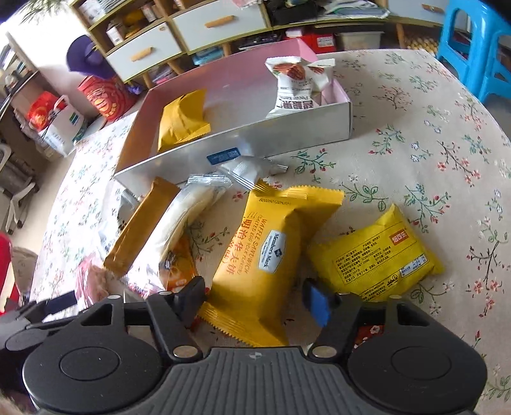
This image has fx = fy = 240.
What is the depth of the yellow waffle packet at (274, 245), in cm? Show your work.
Actual size ≈ 9.2 cm
Endpoints: (239, 338), (297, 186)
Size in pixels = √((297 − 239)² + (338 − 186)²) = 163 px
Depth = focal length × actual size / size in pixels = 240 × 9.2 / 163 = 13.5 cm
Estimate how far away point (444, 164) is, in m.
0.171
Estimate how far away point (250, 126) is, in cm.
19.4
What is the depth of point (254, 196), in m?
0.140
